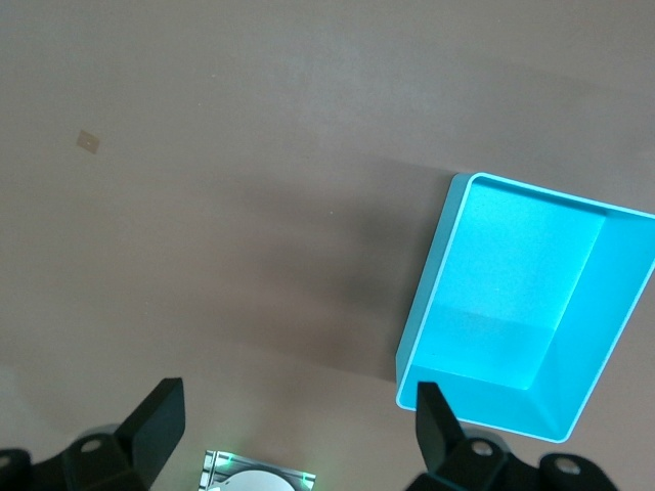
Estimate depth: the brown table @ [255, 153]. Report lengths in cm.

Approx. 54.1 centimetres

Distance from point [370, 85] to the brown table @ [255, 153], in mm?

Approx. 178 millimetres

